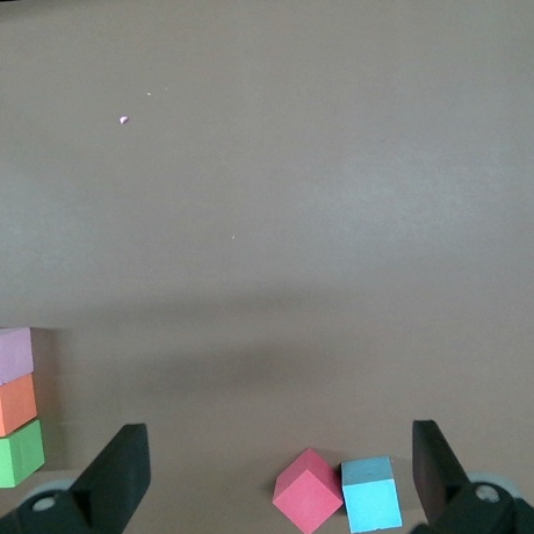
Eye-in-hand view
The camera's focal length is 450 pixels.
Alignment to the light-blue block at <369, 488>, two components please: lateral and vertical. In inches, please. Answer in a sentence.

Lining up the fingers on the light-blue block at <369, 488> means moving them 3.2in right and 9.5in down.

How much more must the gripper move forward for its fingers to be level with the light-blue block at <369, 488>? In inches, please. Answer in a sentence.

The approach depth from the fingertips to the light-blue block at <369, 488> is about 13.1in.

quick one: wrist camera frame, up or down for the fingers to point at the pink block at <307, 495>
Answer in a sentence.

To aim directly at the pink block at <307, 495>, the end effector must shift, in its own camera frame, down.

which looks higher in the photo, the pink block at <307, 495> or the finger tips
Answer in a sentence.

The finger tips are higher in the photo.

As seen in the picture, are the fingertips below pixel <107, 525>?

No.

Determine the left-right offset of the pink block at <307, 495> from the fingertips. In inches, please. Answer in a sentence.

Relative to the jaws, the side-to-side position of the pink block at <307, 495> is 0.3in right.

